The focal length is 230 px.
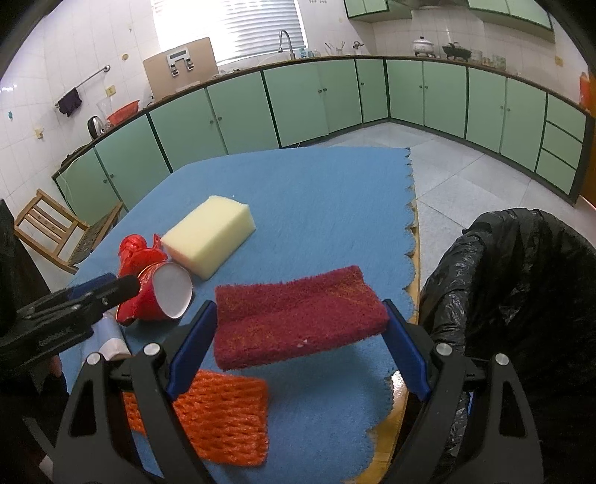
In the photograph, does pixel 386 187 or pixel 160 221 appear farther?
pixel 160 221

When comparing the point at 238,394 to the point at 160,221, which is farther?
the point at 160,221

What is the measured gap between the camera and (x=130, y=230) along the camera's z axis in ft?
1.118

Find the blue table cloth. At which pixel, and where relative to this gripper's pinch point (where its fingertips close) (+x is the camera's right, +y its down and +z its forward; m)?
(306, 194), offset (0.007, -0.102, 0.165)

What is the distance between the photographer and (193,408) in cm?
10.2

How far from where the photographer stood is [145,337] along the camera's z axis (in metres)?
0.173

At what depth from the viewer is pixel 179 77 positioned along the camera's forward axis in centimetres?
115.1

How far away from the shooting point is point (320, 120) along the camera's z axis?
171.5 cm

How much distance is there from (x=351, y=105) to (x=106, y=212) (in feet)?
7.173

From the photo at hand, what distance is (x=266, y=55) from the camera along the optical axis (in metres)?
1.517

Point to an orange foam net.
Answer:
(220,416)

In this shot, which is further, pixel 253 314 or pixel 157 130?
pixel 157 130

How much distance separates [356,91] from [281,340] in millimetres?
2205

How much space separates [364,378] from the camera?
122 millimetres

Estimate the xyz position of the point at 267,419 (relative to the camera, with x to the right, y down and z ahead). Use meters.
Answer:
(-0.020, 0.110, 0.112)

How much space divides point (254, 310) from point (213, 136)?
5.291 feet

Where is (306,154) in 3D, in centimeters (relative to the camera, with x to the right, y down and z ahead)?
(1.3, -16.2, 39.2)

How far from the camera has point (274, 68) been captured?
1.287 meters

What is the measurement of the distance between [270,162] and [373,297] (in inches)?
13.89
